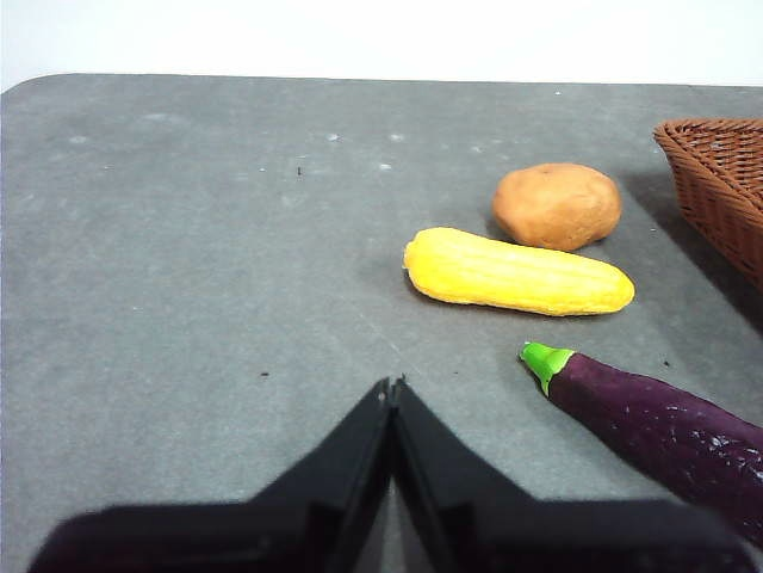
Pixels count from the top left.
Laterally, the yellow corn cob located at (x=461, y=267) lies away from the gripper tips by four centimetres to the right.
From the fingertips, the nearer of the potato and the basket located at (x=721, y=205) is the potato.
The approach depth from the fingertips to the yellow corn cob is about eighteen centimetres.
